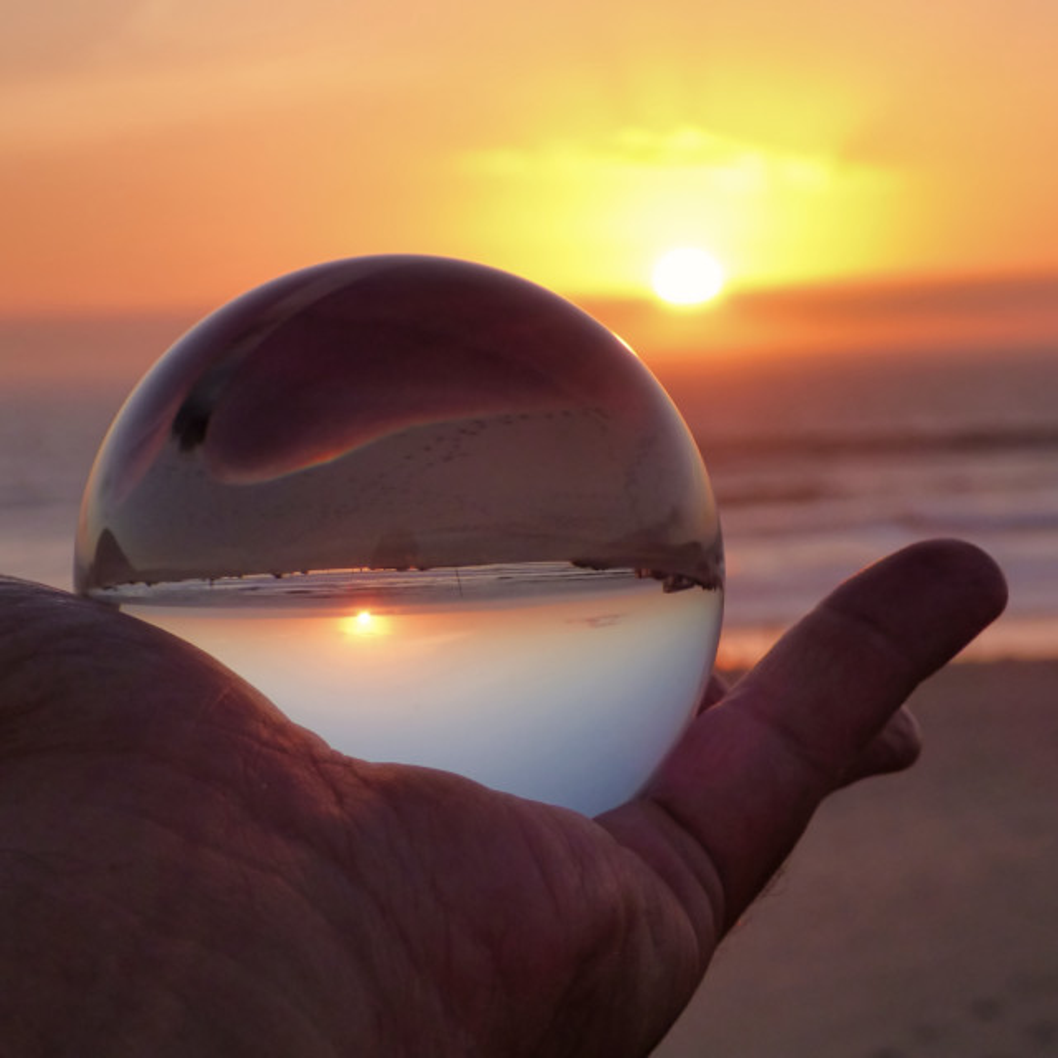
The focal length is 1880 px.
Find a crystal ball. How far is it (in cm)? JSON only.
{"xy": [422, 524], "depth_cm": 22.6}
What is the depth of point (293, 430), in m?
0.23
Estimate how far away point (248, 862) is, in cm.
20.0
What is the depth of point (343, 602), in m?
0.23
